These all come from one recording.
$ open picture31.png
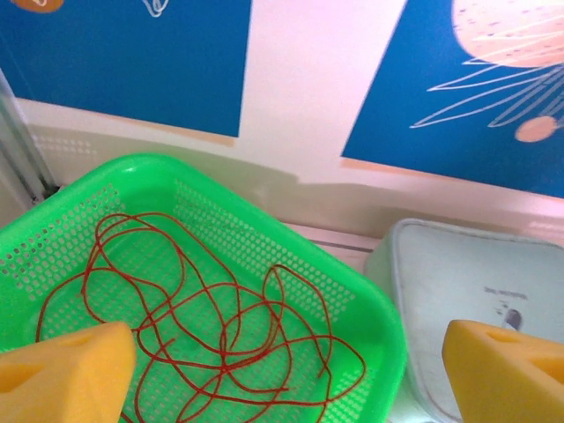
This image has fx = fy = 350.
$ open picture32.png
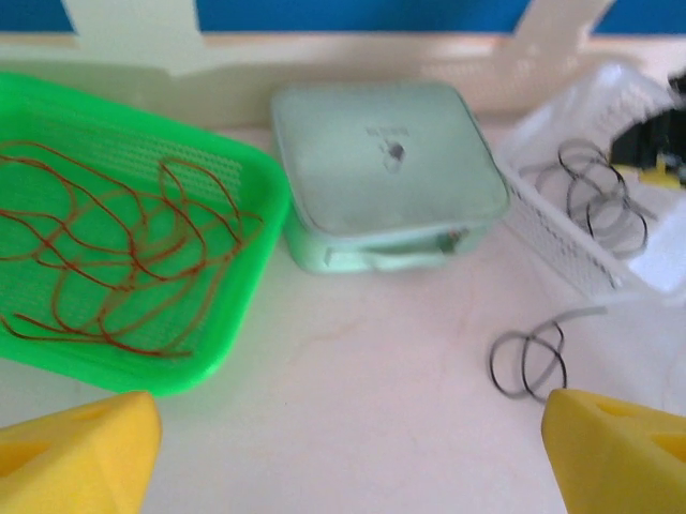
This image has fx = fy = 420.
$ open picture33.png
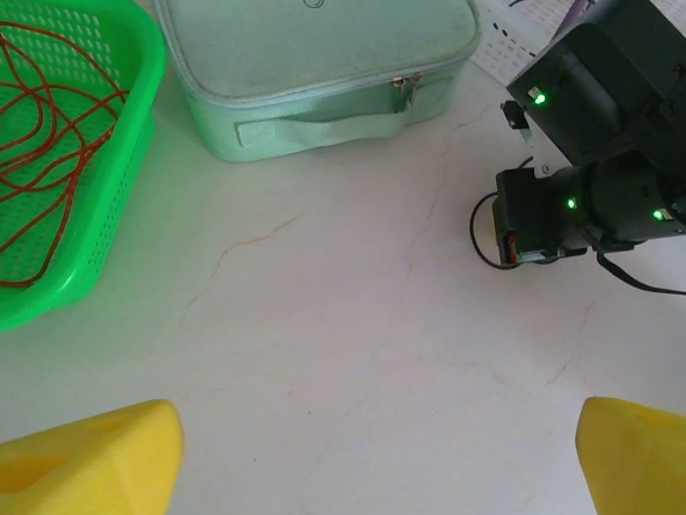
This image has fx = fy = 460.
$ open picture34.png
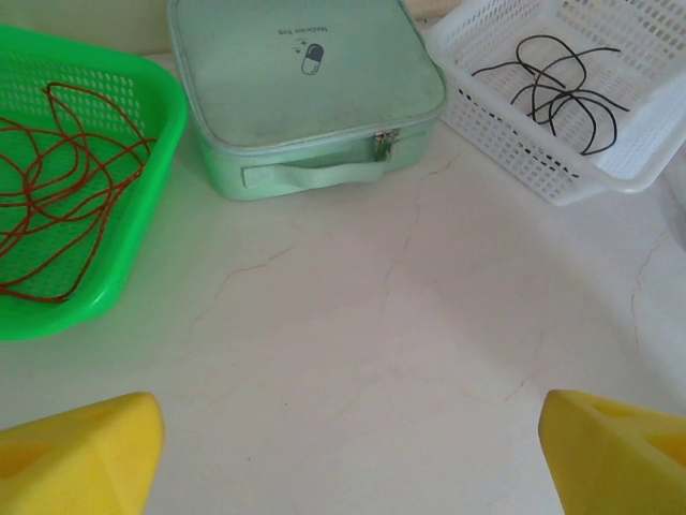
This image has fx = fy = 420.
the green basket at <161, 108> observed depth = 0.394 m.
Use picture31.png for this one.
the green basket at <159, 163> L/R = Left.
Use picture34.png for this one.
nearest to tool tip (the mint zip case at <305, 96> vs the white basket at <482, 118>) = The mint zip case.
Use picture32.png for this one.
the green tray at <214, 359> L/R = Left.
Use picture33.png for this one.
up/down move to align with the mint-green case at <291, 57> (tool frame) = Up 0.056 m.
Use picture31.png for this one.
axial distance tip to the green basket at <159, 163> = 0.315 m.
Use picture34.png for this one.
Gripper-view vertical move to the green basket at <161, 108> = Up.
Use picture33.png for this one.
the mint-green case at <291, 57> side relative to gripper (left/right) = Left.
